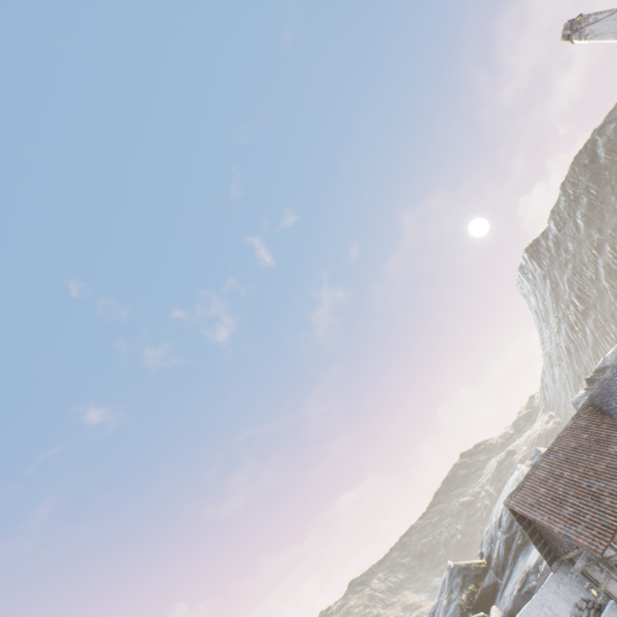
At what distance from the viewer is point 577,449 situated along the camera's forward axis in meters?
15.7

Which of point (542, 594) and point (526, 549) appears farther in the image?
point (526, 549)

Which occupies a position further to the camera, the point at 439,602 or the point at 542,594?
the point at 439,602

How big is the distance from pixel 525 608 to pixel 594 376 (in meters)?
24.1

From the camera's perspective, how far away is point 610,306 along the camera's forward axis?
3071 inches

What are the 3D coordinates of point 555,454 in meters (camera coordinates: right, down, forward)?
(12.93, 7.63, 16.12)

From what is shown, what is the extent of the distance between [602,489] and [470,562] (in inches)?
934

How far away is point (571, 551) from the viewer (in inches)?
564

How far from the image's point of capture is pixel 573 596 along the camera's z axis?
15148mm

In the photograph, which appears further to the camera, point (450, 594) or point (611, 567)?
point (450, 594)

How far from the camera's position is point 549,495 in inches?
575

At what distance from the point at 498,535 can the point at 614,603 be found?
17.4 metres

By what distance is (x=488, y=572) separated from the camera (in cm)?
2820

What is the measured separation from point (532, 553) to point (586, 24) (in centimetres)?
3189

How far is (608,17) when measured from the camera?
31.6 ft

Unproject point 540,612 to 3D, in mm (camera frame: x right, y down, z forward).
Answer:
(11450, 15020, 15234)

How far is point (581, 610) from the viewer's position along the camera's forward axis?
14.8m

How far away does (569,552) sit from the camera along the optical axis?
47.4 ft

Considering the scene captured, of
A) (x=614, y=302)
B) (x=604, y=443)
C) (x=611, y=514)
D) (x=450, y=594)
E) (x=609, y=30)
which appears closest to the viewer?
(x=609, y=30)

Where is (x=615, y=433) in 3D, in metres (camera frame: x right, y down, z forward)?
(15.09, 6.13, 15.16)

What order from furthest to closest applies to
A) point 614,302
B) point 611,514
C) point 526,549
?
point 614,302, point 526,549, point 611,514

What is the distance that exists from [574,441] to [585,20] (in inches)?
713

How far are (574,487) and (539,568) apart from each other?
1194 centimetres
